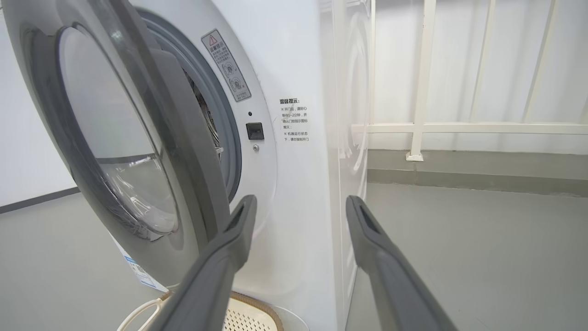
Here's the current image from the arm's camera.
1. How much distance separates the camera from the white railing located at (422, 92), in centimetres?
~84.8 centimetres
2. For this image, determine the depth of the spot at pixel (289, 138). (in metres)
~0.254 metres
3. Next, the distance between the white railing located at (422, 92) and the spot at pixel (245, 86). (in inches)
~32.5 inches
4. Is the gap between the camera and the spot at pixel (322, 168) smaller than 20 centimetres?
no
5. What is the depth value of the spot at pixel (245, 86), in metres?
~0.267 metres
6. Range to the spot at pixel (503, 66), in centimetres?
~80.4 centimetres
